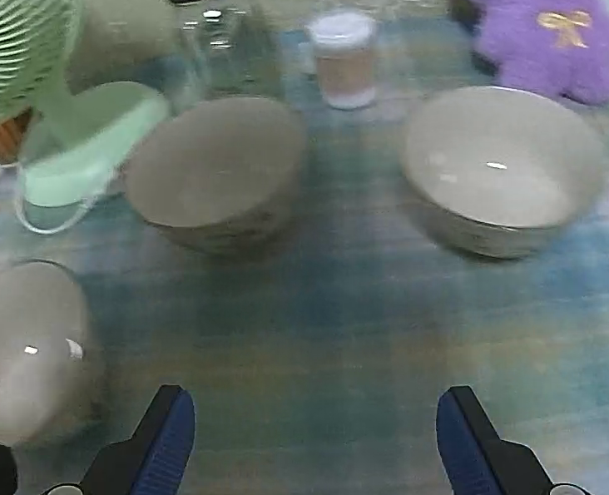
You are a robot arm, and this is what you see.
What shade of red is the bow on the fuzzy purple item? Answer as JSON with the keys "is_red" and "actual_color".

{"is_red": false, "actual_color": "gold"}

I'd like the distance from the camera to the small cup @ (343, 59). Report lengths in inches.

15.5 in.

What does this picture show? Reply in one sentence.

A robot gripper's two fingers reach over a multicoloured cloth holding three pale bowls, with a light green fan, a small white-lidded container, a clear glass object and a fuzzy purple item near the back.

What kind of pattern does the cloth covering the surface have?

It has a blurry, plaid-like pattern of blue, green and yellowish bands.

